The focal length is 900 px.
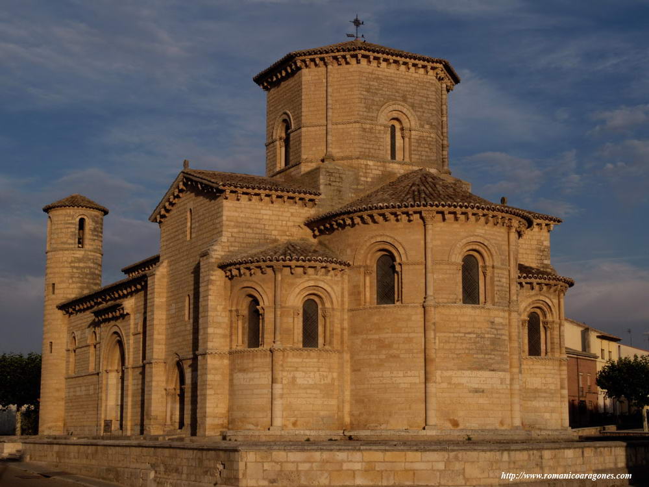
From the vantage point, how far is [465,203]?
28719 mm

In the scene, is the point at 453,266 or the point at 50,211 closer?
the point at 453,266

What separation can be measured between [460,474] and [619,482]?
17.5ft

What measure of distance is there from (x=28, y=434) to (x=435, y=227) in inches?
1300

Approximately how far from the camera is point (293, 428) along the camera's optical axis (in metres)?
28.2

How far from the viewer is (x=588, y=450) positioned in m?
22.1

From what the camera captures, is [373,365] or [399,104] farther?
[399,104]

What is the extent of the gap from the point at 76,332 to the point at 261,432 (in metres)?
18.9

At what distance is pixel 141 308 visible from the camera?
36344 mm

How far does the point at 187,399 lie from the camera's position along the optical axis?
103ft

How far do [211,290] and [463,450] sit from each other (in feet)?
41.0

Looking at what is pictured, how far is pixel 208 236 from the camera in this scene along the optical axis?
31.7 meters

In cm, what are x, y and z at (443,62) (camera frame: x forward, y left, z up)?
(3547, -468, 710)

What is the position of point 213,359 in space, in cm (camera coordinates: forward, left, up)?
(2958, 363, -380)

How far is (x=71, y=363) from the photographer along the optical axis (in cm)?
4409

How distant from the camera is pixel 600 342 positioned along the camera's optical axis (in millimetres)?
68812

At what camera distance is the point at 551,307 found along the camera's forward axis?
110 ft

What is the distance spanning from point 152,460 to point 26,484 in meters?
4.03

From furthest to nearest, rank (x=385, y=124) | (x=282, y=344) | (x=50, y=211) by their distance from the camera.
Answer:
(x=50, y=211), (x=385, y=124), (x=282, y=344)

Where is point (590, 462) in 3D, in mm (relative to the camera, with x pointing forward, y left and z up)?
(22125, -6532, -5371)

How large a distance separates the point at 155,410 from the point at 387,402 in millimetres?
9682

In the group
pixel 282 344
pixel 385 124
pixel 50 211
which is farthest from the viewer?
pixel 50 211

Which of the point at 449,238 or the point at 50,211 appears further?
the point at 50,211
